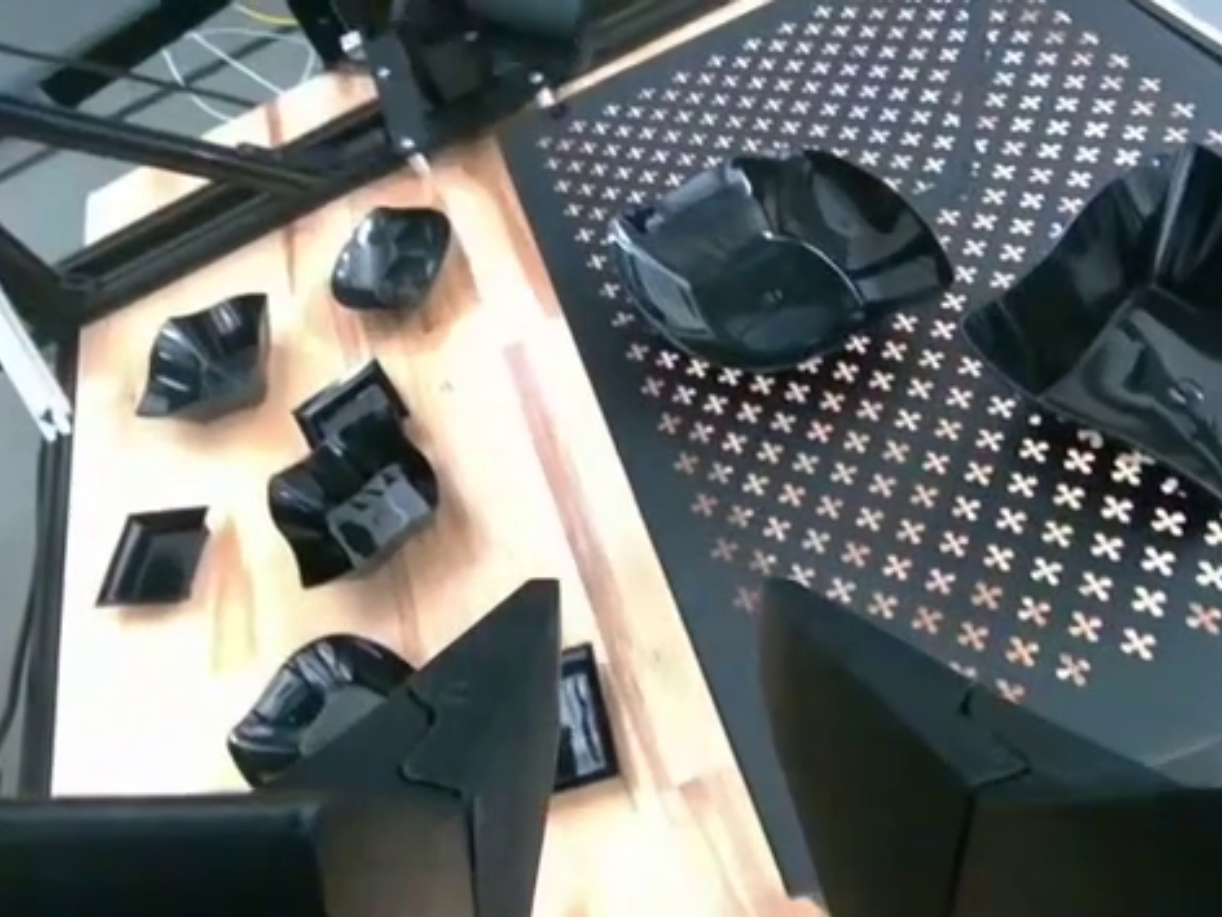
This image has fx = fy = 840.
- estimated width of the rounded plate near [775, 247]: 8.4 cm
- squarer plate pixel: [1179, 348]
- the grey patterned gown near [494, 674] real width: not in the image
